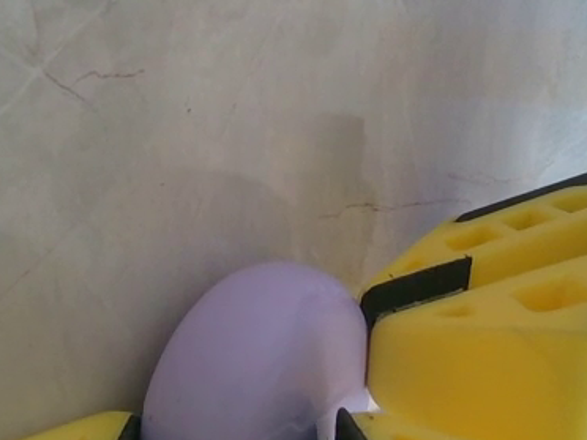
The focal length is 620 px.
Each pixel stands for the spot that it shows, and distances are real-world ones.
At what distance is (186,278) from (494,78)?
0.117 metres

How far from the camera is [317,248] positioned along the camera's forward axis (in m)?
0.124

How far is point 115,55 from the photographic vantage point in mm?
78

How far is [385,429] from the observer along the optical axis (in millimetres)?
81

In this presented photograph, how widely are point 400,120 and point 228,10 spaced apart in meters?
0.058

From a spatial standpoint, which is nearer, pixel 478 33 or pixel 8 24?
pixel 8 24

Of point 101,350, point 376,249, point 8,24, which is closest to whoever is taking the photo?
point 8,24

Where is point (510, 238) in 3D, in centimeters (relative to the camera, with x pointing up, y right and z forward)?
(-0.4, 4.1, 12.3)

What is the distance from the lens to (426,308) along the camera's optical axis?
105 millimetres

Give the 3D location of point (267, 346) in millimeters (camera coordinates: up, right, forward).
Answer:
(-18, -4, 88)

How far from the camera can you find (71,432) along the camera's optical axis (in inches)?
3.13

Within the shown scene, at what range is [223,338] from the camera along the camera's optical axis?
0.087 m

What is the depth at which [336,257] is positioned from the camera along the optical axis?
0.130m

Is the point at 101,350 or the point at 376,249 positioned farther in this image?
the point at 376,249

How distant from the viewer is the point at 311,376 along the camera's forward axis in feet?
0.310

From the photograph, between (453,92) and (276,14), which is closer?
(276,14)

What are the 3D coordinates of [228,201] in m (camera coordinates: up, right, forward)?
(0.003, -0.011, 0.100)

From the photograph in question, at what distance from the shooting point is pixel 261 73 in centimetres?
10.0

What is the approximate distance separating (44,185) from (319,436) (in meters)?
0.056

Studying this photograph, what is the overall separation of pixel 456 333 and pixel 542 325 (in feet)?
0.040

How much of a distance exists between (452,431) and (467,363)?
0.012 meters

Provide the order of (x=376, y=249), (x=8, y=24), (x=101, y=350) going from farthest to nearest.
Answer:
(x=376, y=249) > (x=101, y=350) > (x=8, y=24)
